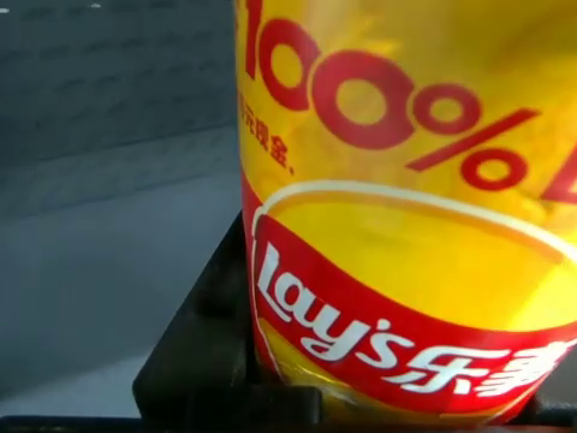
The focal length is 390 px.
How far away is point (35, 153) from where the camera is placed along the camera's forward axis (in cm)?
33.3

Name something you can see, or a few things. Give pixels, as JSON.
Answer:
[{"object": "can", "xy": [424, 181]}]

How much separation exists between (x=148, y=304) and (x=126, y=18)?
20.4 centimetres

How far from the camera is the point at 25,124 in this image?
1.031 ft

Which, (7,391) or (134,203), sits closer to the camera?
(7,391)

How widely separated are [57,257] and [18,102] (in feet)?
0.387

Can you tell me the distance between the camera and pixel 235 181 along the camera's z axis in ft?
1.279

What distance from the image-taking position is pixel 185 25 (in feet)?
0.966

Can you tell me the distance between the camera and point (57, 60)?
0.287m

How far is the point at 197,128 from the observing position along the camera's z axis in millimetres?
358

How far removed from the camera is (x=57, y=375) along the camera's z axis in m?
0.267

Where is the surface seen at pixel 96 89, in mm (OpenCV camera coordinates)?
(-144, -96, 310)

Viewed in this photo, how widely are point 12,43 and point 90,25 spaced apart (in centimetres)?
4.9

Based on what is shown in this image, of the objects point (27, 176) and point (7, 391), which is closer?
point (7, 391)

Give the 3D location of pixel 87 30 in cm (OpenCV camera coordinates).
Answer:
(-13.5, -12.6, 27.8)

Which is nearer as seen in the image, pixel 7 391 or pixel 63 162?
pixel 7 391

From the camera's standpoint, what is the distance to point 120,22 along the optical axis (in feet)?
0.920

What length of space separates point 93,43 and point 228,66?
0.316 feet
